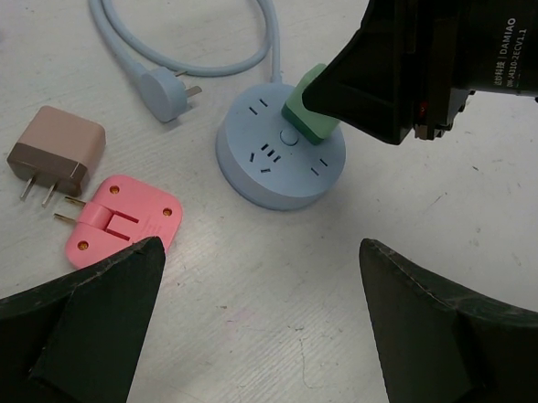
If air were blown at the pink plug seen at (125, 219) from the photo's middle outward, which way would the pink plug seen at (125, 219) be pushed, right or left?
left
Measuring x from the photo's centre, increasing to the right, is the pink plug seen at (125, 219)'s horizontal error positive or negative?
negative
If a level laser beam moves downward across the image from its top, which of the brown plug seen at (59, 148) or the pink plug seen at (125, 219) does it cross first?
the brown plug
